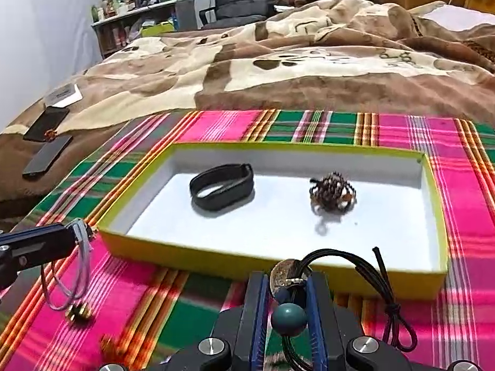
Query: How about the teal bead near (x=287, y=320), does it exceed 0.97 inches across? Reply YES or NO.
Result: NO
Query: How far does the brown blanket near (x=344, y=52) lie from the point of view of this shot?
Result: 36 inches
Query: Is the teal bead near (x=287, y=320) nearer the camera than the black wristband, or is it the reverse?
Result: the teal bead
